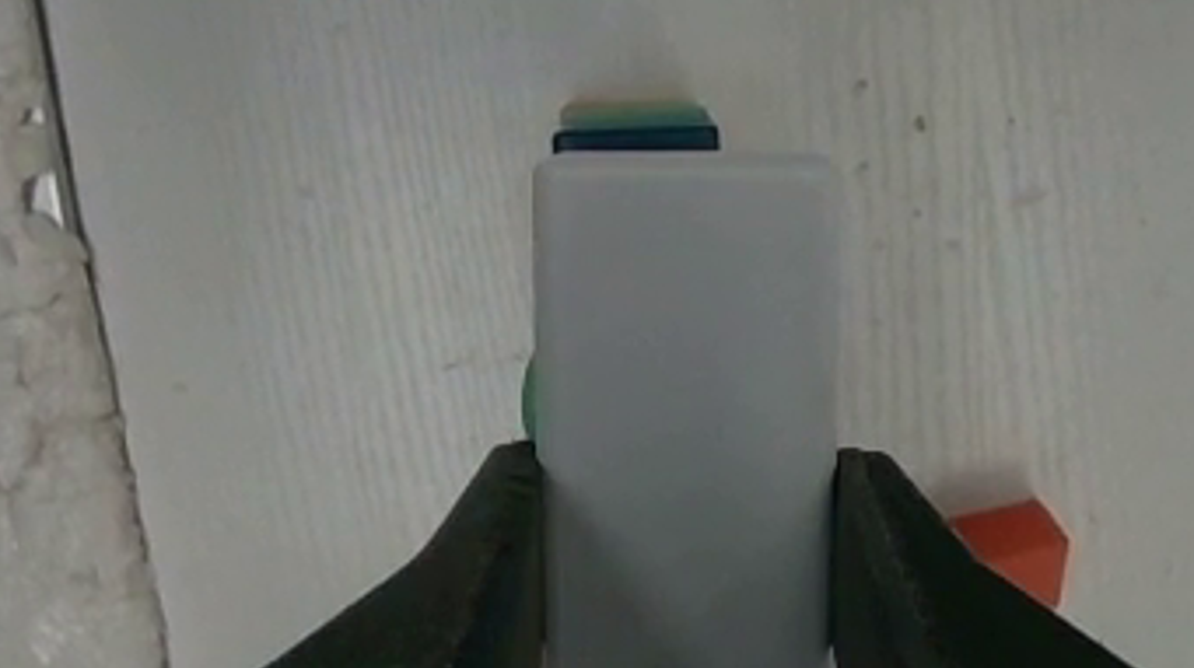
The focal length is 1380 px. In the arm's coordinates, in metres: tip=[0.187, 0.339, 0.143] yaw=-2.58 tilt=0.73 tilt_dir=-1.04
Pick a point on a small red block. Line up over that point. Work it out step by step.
Small red block: pixel (1020, 543)
Going straight down, the gripper lands at: (704, 442)
Error right in the picture: about 0.070 m
Error up in the picture: about -0.062 m
Picture right, in the arm's axes = (cos(yaw), sin(yaw)) = (cos(-2.58), sin(-2.58)) = (-0.846, -0.533)
Picture up, in the arm's axes = (-sin(yaw), cos(yaw)) = (0.533, -0.846)
Move = error right * picture right + error up * picture up = 0.070 * (-0.846, -0.533) + (-0.062) * (0.533, -0.846) = (-0.092, 0.015) m
Goal = tip + move = (0.187, 0.339) + (-0.092, 0.015) = (0.095, 0.354) m
Distance to move = sqrt((-0.092)^2 + 0.015^2) = 0.093 m
Lined up before the move (within 0.02 m)? 0.093 >= 0.02, so no
